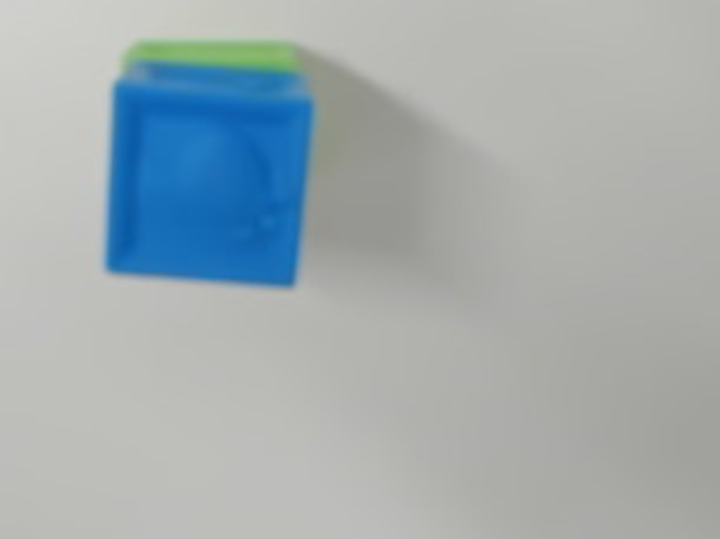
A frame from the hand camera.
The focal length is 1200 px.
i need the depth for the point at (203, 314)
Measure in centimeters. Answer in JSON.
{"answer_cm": 43.9}
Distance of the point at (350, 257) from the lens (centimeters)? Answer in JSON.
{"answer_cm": 43.8}
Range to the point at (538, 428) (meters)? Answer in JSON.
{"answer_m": 0.463}
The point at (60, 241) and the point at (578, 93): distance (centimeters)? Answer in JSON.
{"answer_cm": 19.0}
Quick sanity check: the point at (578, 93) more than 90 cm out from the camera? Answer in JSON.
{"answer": false}
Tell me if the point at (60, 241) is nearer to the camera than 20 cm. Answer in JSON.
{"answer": false}
